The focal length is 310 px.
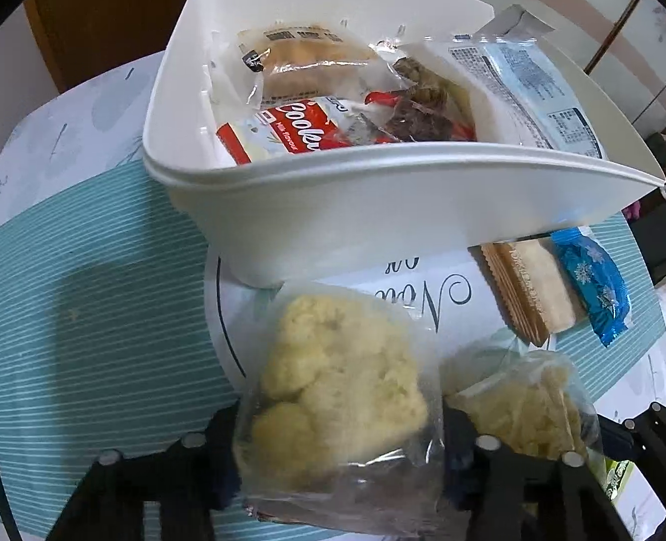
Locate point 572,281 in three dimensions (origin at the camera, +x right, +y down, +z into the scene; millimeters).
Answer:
(145, 2, 144)

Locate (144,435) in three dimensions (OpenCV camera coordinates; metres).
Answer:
(-0.084, 0.070, 0.102)

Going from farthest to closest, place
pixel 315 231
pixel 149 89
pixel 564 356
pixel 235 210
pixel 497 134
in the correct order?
pixel 149 89
pixel 497 134
pixel 564 356
pixel 315 231
pixel 235 210

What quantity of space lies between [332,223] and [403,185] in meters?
0.023

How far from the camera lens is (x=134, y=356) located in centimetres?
11.5

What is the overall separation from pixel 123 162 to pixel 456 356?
231mm

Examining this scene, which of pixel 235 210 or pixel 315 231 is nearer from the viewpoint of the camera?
pixel 235 210

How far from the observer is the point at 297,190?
65 mm

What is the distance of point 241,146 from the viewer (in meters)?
0.157

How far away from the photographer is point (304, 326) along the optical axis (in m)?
0.099

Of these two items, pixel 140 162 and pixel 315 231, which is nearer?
pixel 315 231

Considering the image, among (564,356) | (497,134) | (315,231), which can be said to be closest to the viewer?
(315,231)

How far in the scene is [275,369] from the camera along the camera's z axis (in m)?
0.088

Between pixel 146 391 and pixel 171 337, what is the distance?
0.092ft

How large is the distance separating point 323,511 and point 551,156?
0.422ft

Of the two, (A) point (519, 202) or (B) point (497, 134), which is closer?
(A) point (519, 202)

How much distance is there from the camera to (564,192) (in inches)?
4.06

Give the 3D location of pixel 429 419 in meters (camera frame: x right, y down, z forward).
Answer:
(0.030, 0.045, 0.082)

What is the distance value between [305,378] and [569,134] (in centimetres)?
20.3

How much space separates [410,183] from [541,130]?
0.136 metres

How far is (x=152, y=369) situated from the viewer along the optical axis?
0.376 feet

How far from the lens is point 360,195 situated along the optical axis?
7.5 centimetres

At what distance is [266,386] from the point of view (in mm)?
86
